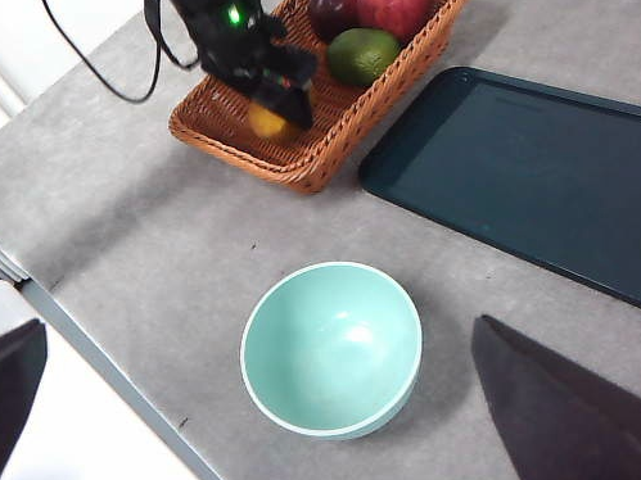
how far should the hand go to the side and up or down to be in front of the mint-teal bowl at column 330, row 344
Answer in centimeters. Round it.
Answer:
Right: 5 cm / down: 18 cm.
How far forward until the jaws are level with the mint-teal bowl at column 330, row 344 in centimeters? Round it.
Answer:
25 cm.
